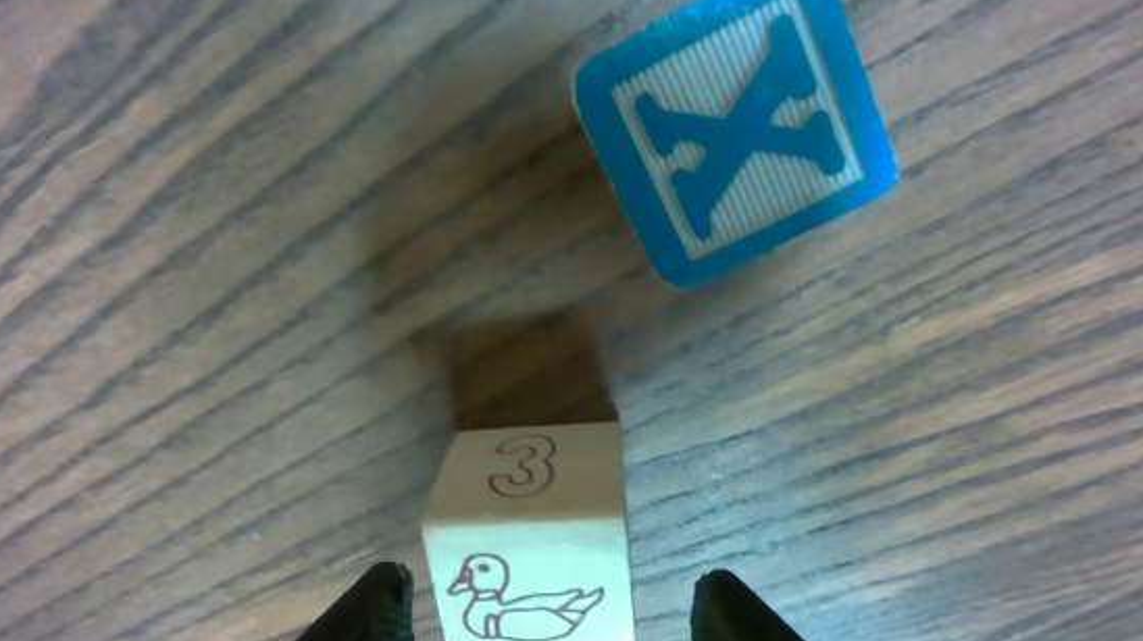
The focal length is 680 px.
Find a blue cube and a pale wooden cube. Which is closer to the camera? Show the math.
Blue cube: at (729, 111), depth: about 7.6 cm
Pale wooden cube: at (525, 537), depth: about 9.8 cm
Compare the depths: 7.6 < 9.8
Answer: blue cube
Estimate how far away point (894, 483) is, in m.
0.127
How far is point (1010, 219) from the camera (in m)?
0.109
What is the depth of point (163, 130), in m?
0.108
